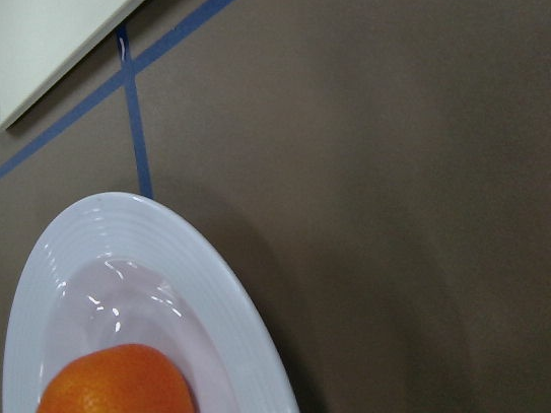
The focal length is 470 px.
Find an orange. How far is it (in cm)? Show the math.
Pixel: (130, 377)
Endpoints: (53, 378), (184, 378)
Apparent span = 184 − 53 = 131 px
Actual span ≈ 5.7 cm
Depth = focal length × actual span ÷ apparent span = 470 × 5.7 ÷ 131 = 20.5 cm
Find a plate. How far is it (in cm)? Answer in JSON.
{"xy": [119, 271], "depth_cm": 23.0}
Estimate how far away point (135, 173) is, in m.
0.267
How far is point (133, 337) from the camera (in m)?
0.239
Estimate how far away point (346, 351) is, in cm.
17.3
